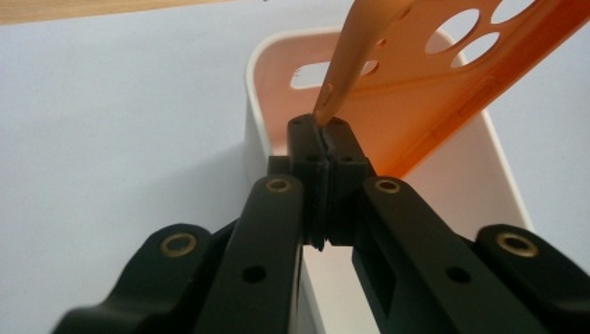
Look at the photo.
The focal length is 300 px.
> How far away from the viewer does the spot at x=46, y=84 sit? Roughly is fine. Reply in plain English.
From the lens, the spot at x=46, y=84 is about 18 centimetres away.
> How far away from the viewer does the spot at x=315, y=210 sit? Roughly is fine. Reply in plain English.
From the lens, the spot at x=315, y=210 is about 9 centimetres away.
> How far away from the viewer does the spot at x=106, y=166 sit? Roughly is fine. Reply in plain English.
From the lens, the spot at x=106, y=166 is about 18 centimetres away.
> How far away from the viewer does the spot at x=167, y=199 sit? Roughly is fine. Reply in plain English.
From the lens, the spot at x=167, y=199 is about 18 centimetres away.
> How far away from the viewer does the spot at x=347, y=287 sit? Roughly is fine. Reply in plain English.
From the lens, the spot at x=347, y=287 is about 19 centimetres away.
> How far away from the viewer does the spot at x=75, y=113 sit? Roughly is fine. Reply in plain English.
From the lens, the spot at x=75, y=113 is about 18 centimetres away.
